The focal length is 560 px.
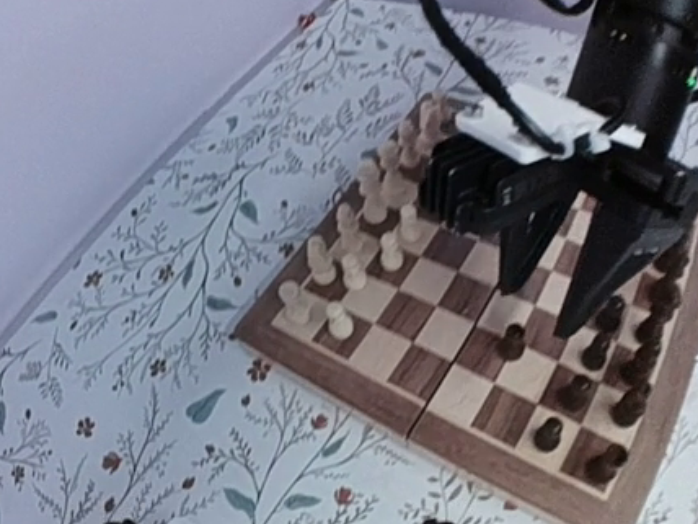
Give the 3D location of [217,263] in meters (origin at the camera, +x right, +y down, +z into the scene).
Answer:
(-0.108, 0.001, 0.448)

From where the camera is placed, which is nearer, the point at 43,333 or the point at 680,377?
the point at 680,377

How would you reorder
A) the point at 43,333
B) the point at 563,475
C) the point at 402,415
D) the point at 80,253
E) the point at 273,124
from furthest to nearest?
the point at 273,124 → the point at 80,253 → the point at 43,333 → the point at 402,415 → the point at 563,475

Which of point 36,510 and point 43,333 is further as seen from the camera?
point 43,333

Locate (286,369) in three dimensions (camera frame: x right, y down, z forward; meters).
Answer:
(-0.040, 0.070, 0.355)

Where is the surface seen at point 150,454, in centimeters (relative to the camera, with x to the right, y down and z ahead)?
(-13.5, 13.5, 35.4)

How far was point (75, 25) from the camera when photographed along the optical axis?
431 millimetres

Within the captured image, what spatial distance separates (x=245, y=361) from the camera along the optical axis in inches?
15.31

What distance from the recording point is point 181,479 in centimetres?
34.0

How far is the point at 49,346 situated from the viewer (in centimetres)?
42.4

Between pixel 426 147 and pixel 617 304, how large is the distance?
0.658ft

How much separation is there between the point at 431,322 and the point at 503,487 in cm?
11.5

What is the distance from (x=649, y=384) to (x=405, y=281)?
175 mm

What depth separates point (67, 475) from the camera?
0.350m

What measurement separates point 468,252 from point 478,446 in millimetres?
138

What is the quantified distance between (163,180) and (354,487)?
0.351 metres

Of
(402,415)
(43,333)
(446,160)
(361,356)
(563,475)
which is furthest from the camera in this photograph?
(43,333)

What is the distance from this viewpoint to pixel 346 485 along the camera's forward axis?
1.064ft

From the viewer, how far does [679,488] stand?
0.931ft

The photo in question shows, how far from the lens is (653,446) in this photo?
282 millimetres

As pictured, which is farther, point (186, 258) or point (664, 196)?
point (186, 258)

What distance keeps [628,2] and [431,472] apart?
0.274 metres

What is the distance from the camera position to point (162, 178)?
0.527 m
